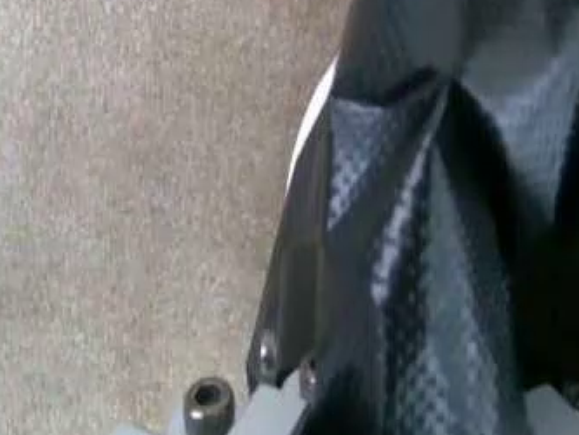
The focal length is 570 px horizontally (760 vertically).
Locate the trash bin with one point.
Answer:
(313, 112)

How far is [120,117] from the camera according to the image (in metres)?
0.327

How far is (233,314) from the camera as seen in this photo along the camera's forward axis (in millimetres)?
347

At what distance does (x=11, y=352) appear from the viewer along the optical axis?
1.049 ft

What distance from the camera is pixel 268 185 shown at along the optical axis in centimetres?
34.9

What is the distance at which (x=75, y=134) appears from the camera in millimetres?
321

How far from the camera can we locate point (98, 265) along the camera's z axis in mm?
328

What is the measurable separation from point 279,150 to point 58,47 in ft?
0.434

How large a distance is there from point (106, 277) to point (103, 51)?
9.7 cm

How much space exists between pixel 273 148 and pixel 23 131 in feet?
0.464

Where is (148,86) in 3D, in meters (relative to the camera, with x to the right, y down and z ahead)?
(-0.081, -0.057, 0.330)

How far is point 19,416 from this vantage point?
32.3 centimetres

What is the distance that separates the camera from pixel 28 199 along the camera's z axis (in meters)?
0.317

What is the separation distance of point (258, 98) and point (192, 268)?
8.7 cm

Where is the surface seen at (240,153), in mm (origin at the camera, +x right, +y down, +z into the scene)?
(-29, -29, 344)
